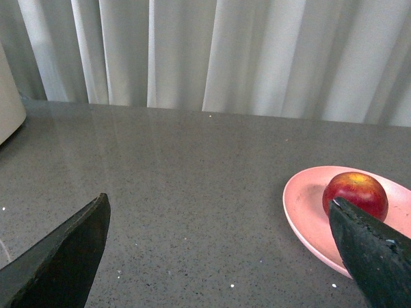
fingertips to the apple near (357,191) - 13 in
